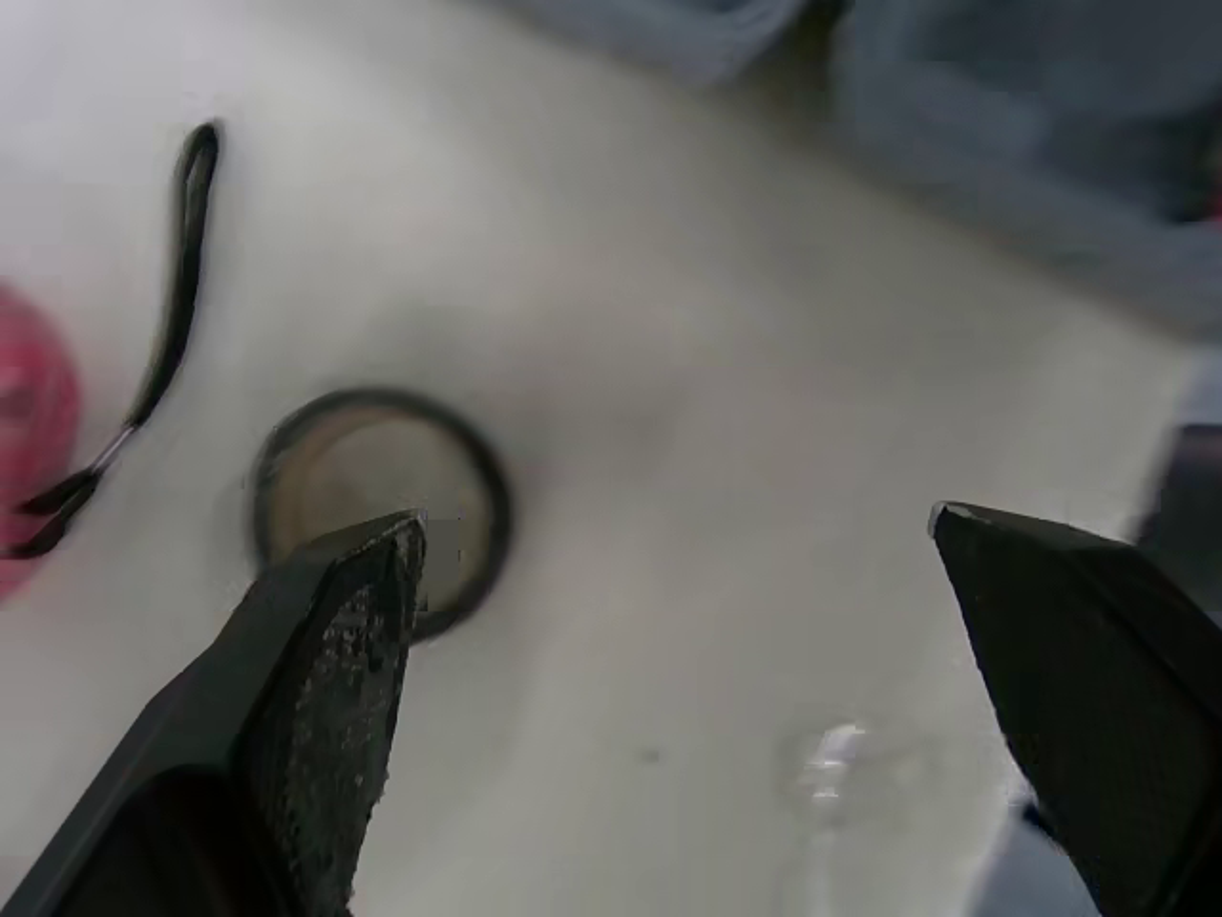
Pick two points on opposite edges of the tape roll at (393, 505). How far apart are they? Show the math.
Actual span: about 4.6 cm
Edges: (264, 447), (506, 557)
Apparent span = sqrt((506 - 264)^2 + (557 - 447)^2) = 266 px
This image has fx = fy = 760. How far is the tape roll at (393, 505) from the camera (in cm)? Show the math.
Depth = focal length * actual span / apparent span = 760 * 4.6 / 266 = 13.1 cm
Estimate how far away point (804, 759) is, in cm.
12.9
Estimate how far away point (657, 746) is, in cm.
12.8
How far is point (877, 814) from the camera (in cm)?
12.9
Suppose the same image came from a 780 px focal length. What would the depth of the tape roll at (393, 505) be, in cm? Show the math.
Depth = focal length * actual span / apparent span = 780 * 4.6 / 266 = 13.5 cm
